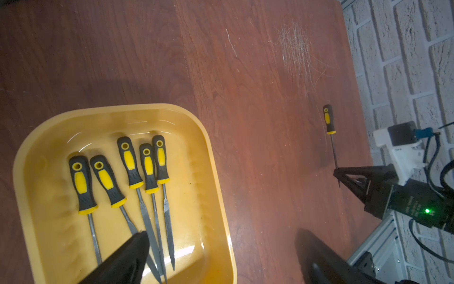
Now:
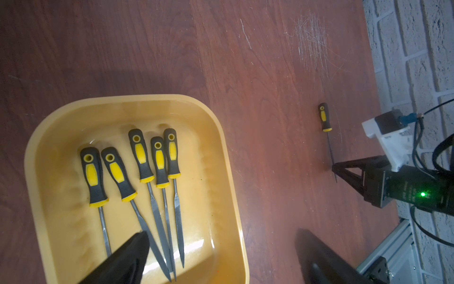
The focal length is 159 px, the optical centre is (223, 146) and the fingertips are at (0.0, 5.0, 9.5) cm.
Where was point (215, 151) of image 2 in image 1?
[203, 156]
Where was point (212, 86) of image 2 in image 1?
[200, 93]
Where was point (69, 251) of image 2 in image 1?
[59, 258]
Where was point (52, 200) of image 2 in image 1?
[41, 209]
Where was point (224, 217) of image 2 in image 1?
[213, 220]
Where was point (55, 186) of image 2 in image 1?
[43, 195]
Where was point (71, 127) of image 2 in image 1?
[59, 136]
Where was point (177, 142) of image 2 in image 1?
[165, 148]
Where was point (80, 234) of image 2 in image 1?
[69, 241]
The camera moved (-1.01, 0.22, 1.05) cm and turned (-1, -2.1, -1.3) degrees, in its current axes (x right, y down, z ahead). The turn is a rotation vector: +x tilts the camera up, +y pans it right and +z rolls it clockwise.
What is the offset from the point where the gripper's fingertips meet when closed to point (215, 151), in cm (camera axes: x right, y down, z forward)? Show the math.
Same point in image 1: (203, 156)
Lens distortion: small
With the camera's turn undone = (203, 156) rotated by (1, 2.1, 1.3) degrees = (209, 153)
Disparity in x = 209 - 215 = -6 px, too small to triangulate
Depth by eye ~ 20.3 cm
Right of the camera = (x - centre x) * depth / focal length = (215 - 223) * 20.3 / 159 = -1.0 cm
Down from the camera = (y - centre y) * depth / focal length = (151 - 146) * 20.3 / 159 = 0.6 cm
From the fingertips = (right, down, depth) - fingertips = (-1.0, 0.6, 20.3) - (0.0, 5.0, 9.5) = (-1.0, -4.4, 10.8) cm
Is that point where the fingertips would close? no
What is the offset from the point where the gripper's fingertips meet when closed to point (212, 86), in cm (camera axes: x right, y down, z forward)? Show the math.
Same point in image 1: (200, 93)
Lens distortion: small
With the camera's turn undone = (200, 93) rotated by (1, 2.1, 1.3) degrees = (207, 90)
Disparity in x = 207 - 212 = -5 px, too small to triangulate
Depth by eye ~ 26.2 cm
Right of the camera ~ -1.7 cm
Down from the camera ~ -9.3 cm
From the fingertips = (right, down, depth) - fingertips = (-1.7, -9.3, 26.2) - (0.0, 5.0, 9.5) = (-1.7, -14.3, 16.7) cm
Is that point where the fingertips would close? no
